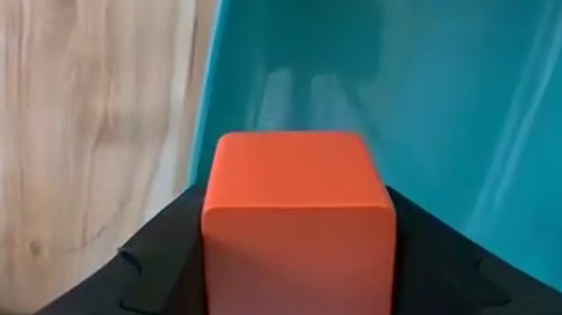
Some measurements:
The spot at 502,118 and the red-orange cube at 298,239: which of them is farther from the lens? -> It's the spot at 502,118.
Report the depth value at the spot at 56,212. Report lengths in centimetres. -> 23.4 cm.
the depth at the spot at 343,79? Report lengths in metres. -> It's roughly 0.215 m from the lens.
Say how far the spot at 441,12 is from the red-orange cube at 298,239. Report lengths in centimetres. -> That's roughly 15.3 cm.
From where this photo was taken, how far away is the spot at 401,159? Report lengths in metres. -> That's 0.231 m.
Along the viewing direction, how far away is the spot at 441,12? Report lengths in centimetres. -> Close to 20.6 cm.
